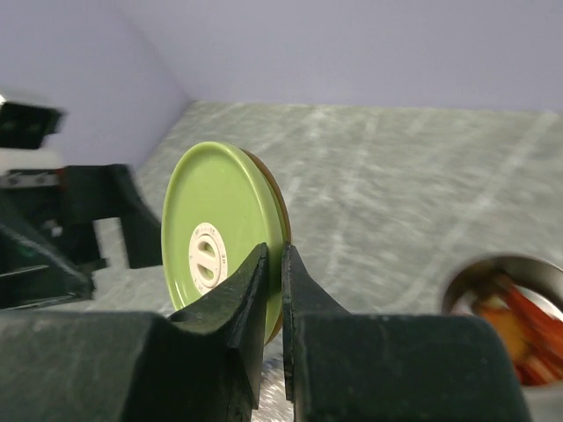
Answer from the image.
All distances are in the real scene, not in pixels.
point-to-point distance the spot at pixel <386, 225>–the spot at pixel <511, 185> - 15.2 cm
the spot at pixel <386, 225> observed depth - 45.1 cm
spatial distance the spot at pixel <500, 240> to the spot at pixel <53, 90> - 83.7 cm
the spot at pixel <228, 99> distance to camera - 83.6 cm
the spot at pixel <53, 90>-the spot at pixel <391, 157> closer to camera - the spot at pixel <391, 157>
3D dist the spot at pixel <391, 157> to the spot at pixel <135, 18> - 65.7 cm
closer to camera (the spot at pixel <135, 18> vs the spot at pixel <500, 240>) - the spot at pixel <500, 240>
